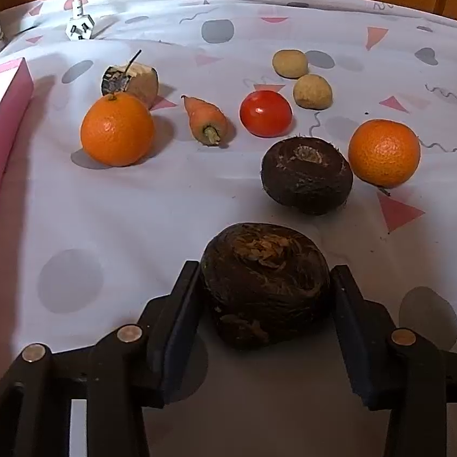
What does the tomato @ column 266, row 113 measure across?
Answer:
1.2 inches.
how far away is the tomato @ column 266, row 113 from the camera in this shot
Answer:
7.5 inches.
